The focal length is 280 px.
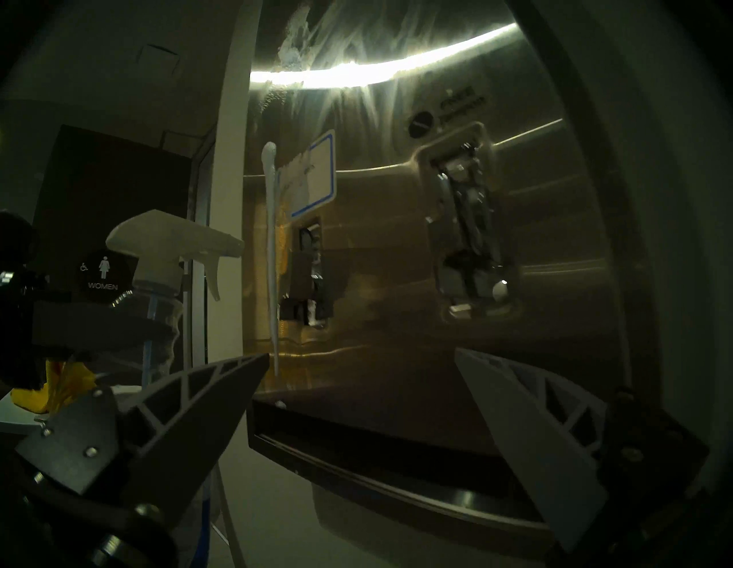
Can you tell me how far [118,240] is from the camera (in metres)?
0.16

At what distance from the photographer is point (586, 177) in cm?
9.5

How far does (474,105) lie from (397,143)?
0.05 m

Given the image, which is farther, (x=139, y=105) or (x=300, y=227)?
(x=139, y=105)

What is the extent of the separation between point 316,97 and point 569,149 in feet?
0.68

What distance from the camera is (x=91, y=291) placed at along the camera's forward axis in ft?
4.16

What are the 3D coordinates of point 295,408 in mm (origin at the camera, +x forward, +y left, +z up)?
(215, 52, -101)

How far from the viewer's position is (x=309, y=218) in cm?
21.8

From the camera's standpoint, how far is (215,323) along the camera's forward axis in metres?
0.49

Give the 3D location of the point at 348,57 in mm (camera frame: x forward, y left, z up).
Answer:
(201, 10, 179)

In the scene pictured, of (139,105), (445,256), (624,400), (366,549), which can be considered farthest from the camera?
(139,105)

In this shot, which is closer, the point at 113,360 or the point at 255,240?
the point at 113,360

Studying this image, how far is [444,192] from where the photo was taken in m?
0.14

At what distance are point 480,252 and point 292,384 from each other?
0.17m

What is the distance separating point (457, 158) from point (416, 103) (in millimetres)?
49

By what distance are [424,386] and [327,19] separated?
0.33m

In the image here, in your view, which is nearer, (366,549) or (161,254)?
(161,254)

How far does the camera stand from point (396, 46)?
0.545 ft

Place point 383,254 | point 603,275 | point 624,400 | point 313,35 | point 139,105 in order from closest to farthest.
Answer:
point 624,400
point 603,275
point 383,254
point 313,35
point 139,105

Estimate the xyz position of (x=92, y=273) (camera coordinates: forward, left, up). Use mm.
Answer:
(1284, 1466, 45)

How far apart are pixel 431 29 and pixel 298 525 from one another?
19.18 inches

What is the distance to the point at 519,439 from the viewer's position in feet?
0.23

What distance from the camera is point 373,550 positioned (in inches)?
8.42
